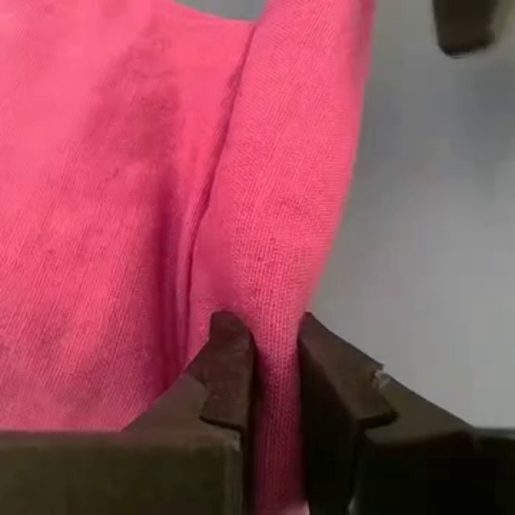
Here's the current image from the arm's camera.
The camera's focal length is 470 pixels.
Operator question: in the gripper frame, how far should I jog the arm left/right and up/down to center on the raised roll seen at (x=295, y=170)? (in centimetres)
right 0.6 cm, up 3.9 cm
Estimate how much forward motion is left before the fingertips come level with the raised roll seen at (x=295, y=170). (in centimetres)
0.8 cm
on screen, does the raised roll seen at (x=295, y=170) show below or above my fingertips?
above
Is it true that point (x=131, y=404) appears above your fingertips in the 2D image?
no
